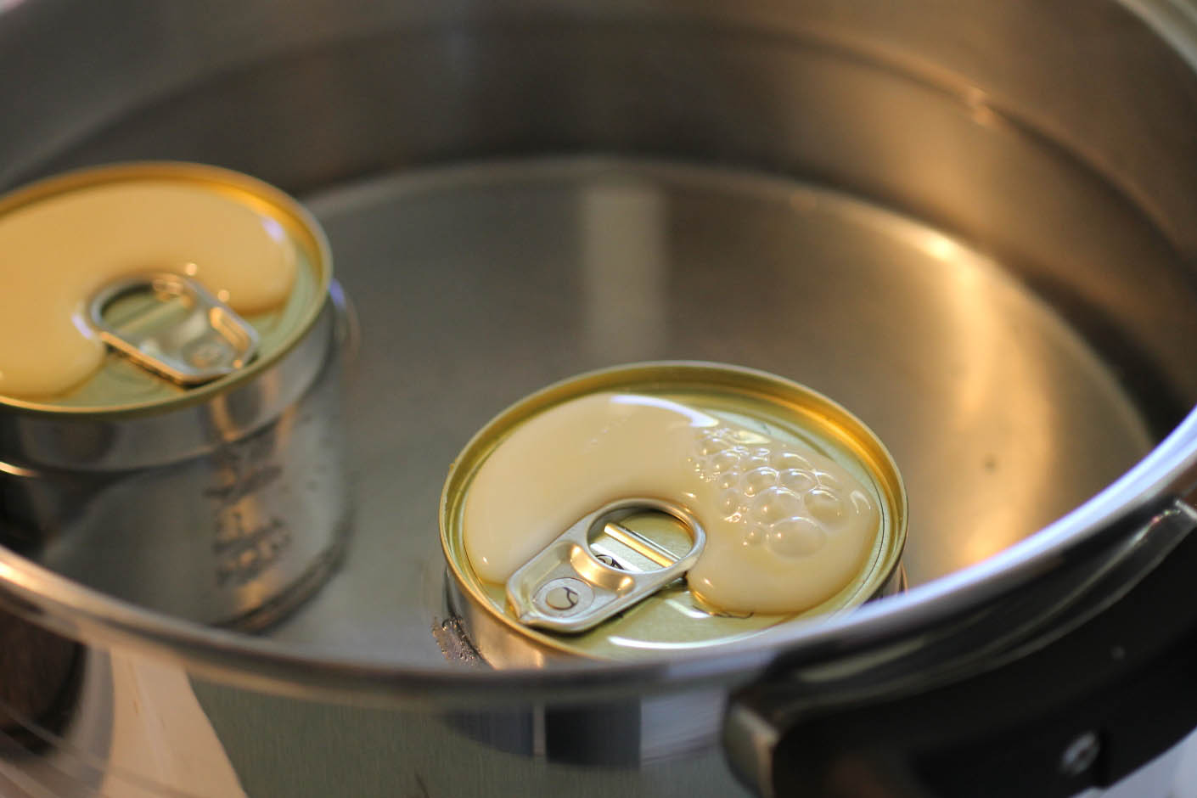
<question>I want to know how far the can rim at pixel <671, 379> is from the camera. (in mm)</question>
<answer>360 mm.</answer>
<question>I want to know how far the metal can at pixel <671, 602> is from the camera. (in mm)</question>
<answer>319 mm.</answer>
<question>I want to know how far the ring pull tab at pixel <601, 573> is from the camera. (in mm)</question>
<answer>320 mm.</answer>
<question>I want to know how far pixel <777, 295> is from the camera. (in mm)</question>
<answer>417 mm.</answer>
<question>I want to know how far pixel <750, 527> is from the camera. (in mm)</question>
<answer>322 mm.</answer>
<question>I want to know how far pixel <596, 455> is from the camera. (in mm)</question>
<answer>336 mm.</answer>
